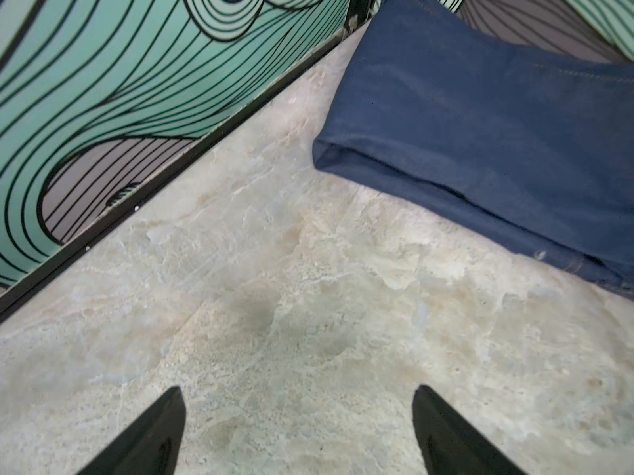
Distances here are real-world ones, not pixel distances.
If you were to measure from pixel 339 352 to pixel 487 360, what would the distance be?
10.8 cm

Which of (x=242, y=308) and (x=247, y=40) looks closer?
(x=242, y=308)

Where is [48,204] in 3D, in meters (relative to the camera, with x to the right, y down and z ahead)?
(-0.204, -0.024, 0.188)

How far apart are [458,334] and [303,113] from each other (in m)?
0.227

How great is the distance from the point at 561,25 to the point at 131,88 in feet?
1.557

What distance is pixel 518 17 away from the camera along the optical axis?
0.355 meters

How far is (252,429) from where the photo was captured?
0.148 m

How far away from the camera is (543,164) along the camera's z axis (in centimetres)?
26.3

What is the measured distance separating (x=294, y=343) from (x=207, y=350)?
2.14 inches

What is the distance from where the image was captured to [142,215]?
189 millimetres

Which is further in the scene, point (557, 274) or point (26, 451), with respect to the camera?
point (557, 274)

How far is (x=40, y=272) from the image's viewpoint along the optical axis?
0.663ft

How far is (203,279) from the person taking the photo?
0.584 ft

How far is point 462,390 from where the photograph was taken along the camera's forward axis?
18.3cm

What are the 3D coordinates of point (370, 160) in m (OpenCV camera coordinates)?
(0.046, -0.062, 0.238)

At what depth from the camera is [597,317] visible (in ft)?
0.760

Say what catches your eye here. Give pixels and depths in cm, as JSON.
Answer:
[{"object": "stacked fold layers", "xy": [541, 231], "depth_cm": 22.9}]

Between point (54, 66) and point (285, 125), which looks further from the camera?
point (285, 125)
